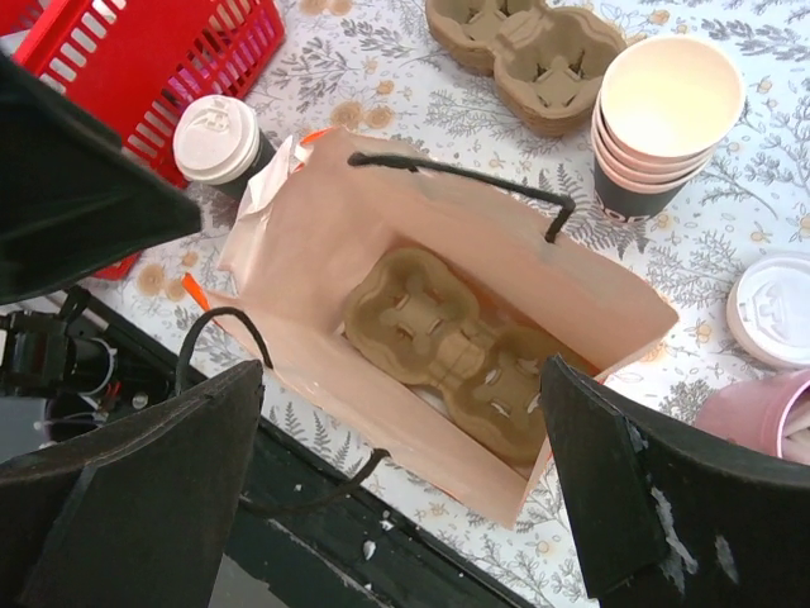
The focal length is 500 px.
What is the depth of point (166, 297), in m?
0.582
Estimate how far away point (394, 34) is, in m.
0.585
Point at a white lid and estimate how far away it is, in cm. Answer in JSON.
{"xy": [768, 300], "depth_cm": 40.2}
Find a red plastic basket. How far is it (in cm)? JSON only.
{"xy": [130, 60], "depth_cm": 46.2}
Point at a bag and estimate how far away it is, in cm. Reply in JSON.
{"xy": [313, 228], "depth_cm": 33.0}
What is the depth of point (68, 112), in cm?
15.4
